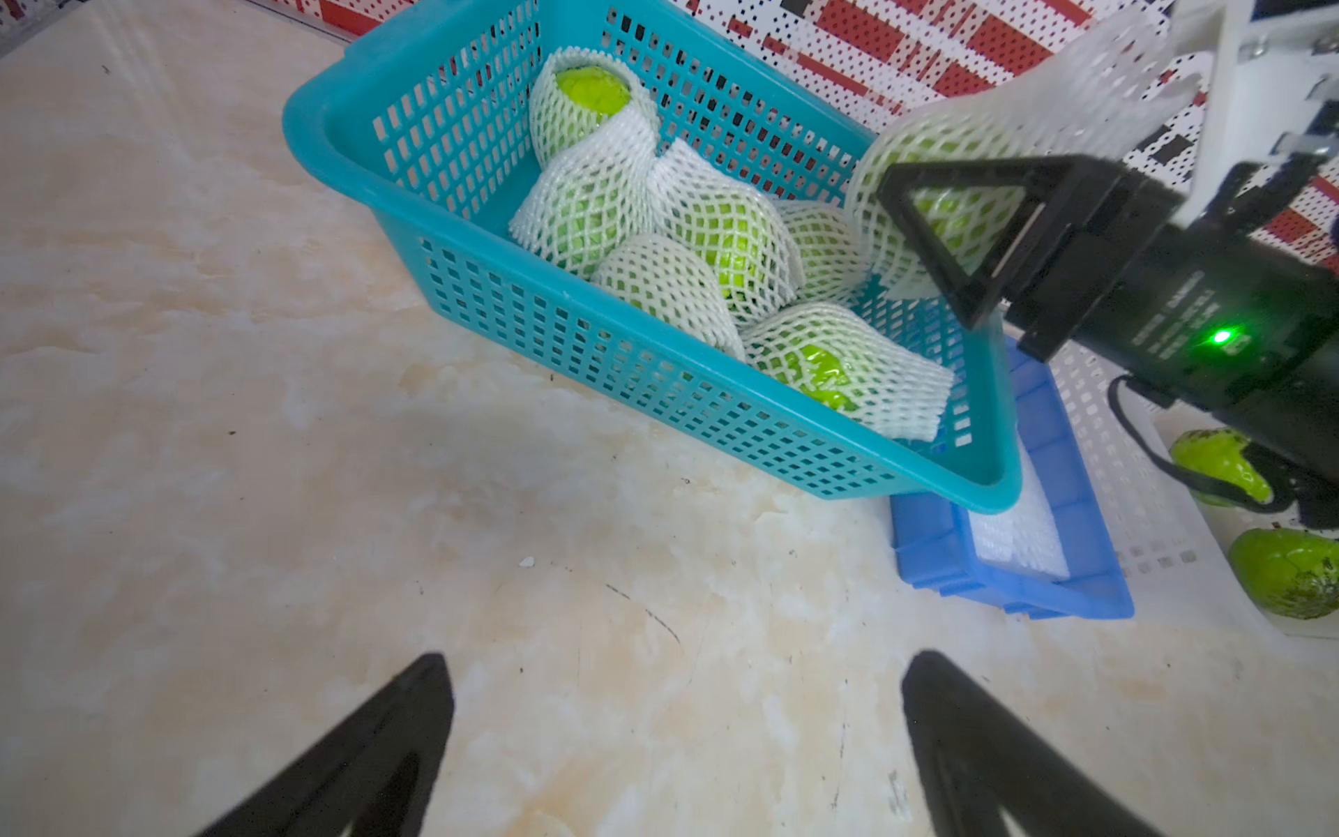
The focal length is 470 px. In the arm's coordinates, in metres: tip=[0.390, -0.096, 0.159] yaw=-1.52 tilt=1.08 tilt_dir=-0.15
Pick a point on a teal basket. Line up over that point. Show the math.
Teal basket: pixel (319, 125)
Spot straight below the gripper: (560, 712)
Offset right in the picture ≈ -0.129 m
Offset up in the picture ≈ 0.168 m
Picture right, in the arm's axes = (cos(yaw), sin(yaw)) = (cos(-1.52), sin(-1.52)) = (0.051, -0.999)
Picture up, in the arm's axes = (-sin(yaw), cos(yaw)) = (0.999, 0.051)
Move = offset right × picture right + offset up × picture up = -0.129 × (0.051, -0.999) + 0.168 × (0.999, 0.051) = (0.161, 0.137) m
New position = tip + move = (0.390, -0.096) + (0.161, 0.137) = (0.551, 0.041) m
Length of the move = √(0.161² + 0.137²) = 0.211 m
Lined up before the move (within 0.02 m)? 0.211 ≥ 0.02, so no
